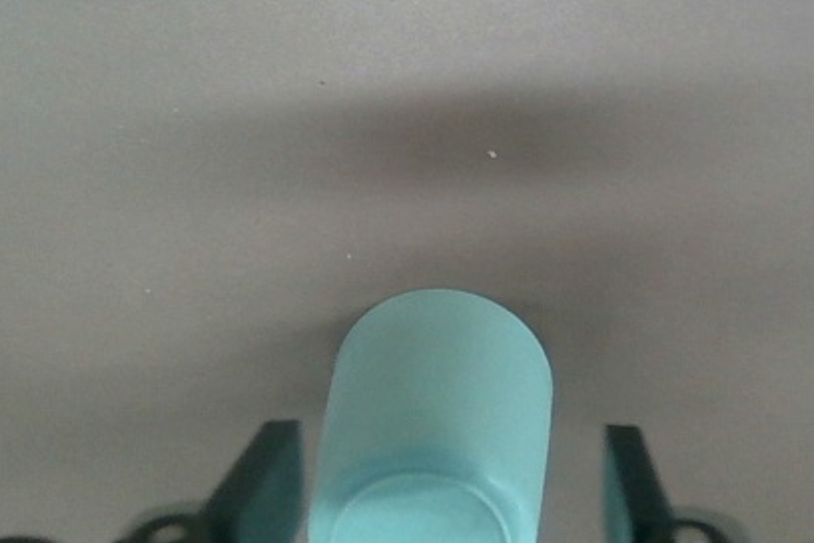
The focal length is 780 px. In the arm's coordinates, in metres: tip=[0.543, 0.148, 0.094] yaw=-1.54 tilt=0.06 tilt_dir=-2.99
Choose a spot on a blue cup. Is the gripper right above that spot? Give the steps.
Blue cup: pixel (437, 412)
Going straight down, the gripper lands at: (461, 407)
Error right in the image ~ -0.006 m
Error up in the image ~ 0.000 m
Image right, in the arm's axes = (cos(yaw), sin(yaw)) = (cos(-1.54), sin(-1.54)) = (0.031, -1.000)
Image up, in the arm's axes = (-sin(yaw), cos(yaw)) = (1.000, 0.031)
Move = error right * image right + error up * image up = -0.006 * (0.031, -1.000) + 0.000 * (1.000, 0.031) = (0.000, 0.006) m
Target = tip + move = (0.543, 0.148) + (0.000, 0.006) = (0.543, 0.154) m
Distance to move = sqrt(0.000**2 + 0.006**2) = 0.006 m
Lined up (within 0.02 m)? 0.006 < 0.02, so yes
